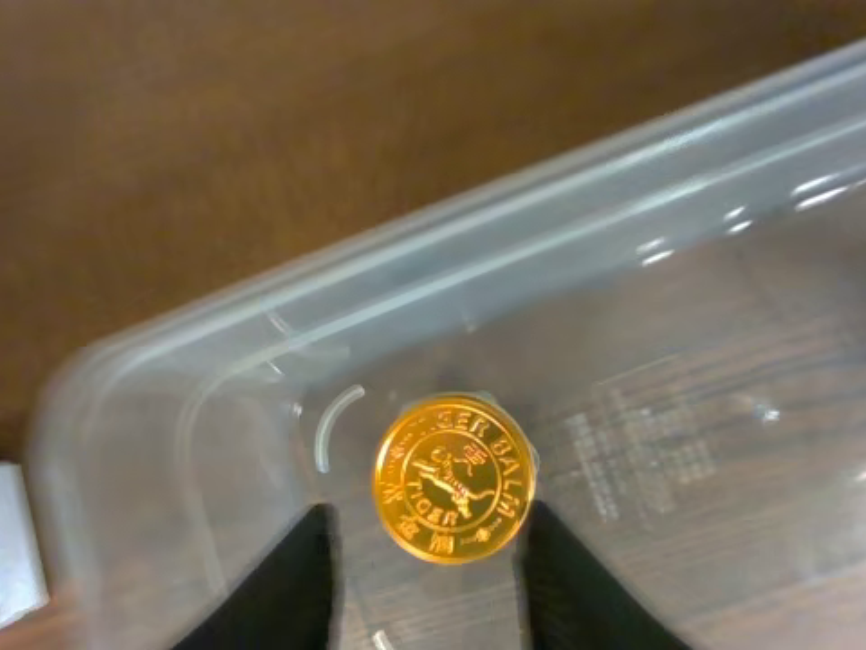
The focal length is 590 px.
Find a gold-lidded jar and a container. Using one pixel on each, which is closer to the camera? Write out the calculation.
Gold-lidded jar: at (455, 472), depth ≈ 13.3 cm
Container: at (715, 295), depth ≈ 19.5 cm
Compare the depths: 13.3 < 19.5
Closer: gold-lidded jar
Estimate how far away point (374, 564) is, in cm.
19.8
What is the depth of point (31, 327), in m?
0.223
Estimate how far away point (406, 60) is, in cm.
21.8
